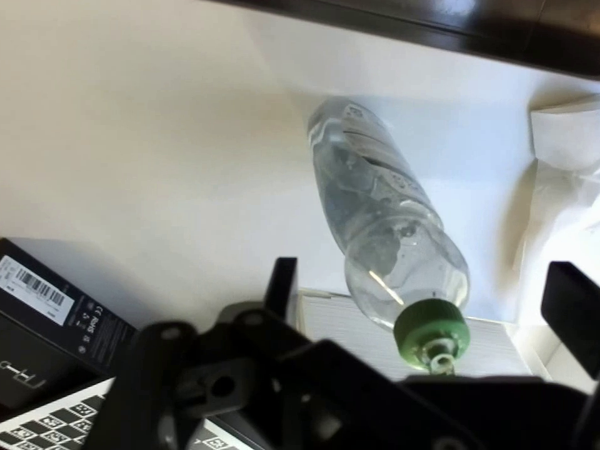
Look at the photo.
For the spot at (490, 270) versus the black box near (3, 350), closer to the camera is the black box near (3, 350).
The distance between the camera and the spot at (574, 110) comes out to 0.337 m.
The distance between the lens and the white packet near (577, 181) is 0.362 m.
